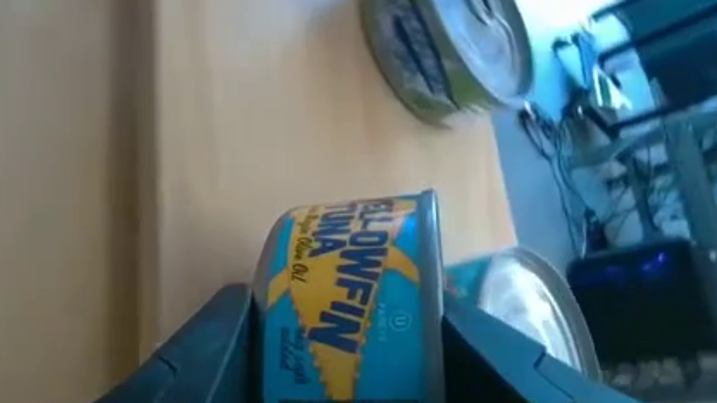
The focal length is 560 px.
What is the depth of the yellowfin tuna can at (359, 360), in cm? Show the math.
Real size ≈ 2.9 cm
Endpoints: (255, 366), (444, 356)
Size in the image = √((444 - 255)² + (366 - 356)²) = 189 px
Distance from the camera = focal length · real size / size in the image = 560 · 2.9 / 189 = 8.6 cm
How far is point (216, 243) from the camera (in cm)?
15.3
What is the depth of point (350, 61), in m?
0.22
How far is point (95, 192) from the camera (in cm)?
18.2
